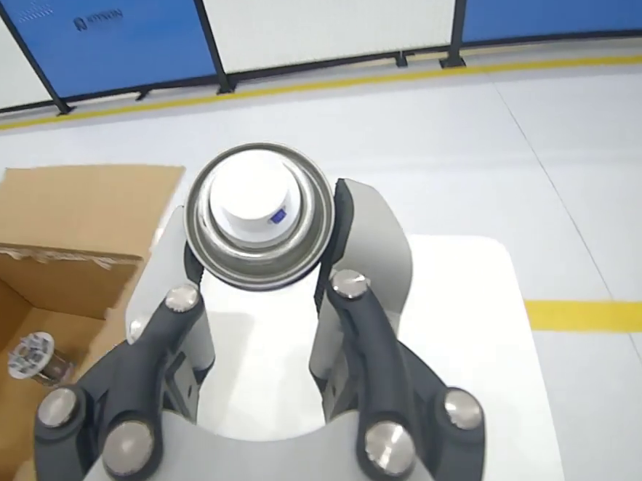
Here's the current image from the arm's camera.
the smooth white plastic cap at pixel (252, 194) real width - 0.024 meters
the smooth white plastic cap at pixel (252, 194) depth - 0.091 meters
